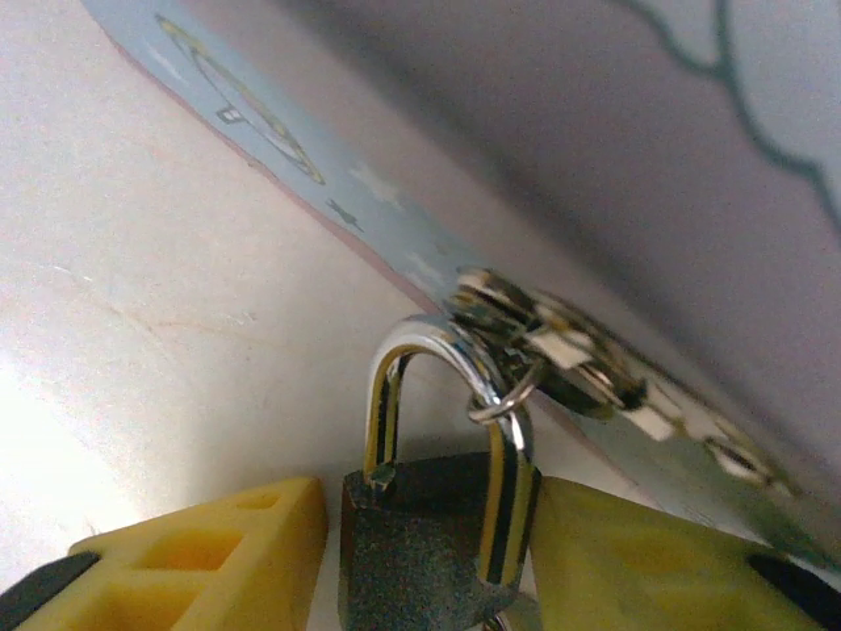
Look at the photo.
Operator: State the distance between the gripper fingertips and the padlock. Reply in plain English.
Robot: roughly 0.016 meters
